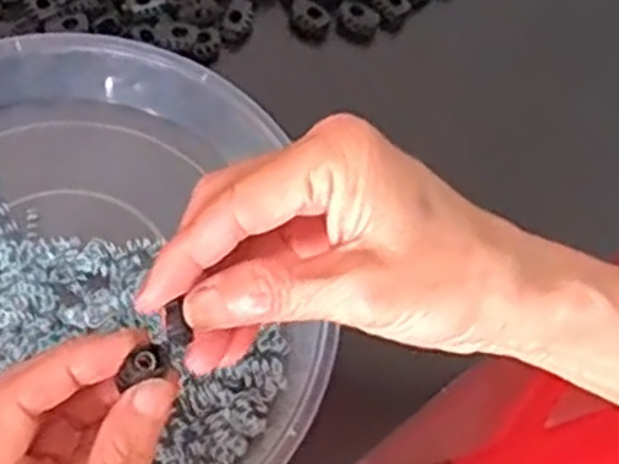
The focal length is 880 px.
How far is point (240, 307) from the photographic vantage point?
0.271 m

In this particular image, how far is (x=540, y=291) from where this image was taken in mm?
278

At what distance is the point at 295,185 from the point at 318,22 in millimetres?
218

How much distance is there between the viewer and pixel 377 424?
43.4cm

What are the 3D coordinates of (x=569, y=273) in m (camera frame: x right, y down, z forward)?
(0.079, 0.012, 0.286)

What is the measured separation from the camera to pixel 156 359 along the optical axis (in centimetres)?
28.3

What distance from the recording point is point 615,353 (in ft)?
1.028

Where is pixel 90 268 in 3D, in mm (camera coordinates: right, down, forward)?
(-98, 17, 387)

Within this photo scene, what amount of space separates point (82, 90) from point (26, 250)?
88 millimetres

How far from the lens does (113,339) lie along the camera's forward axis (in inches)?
10.94

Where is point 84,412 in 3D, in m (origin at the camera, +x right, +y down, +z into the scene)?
(-0.079, 0.063, 0.305)

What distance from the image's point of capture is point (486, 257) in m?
0.270

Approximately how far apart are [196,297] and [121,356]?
32 millimetres

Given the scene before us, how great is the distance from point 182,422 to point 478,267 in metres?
0.161

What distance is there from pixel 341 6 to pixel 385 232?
0.750ft

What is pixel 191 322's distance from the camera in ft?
0.894

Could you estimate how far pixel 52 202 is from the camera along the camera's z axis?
0.405m
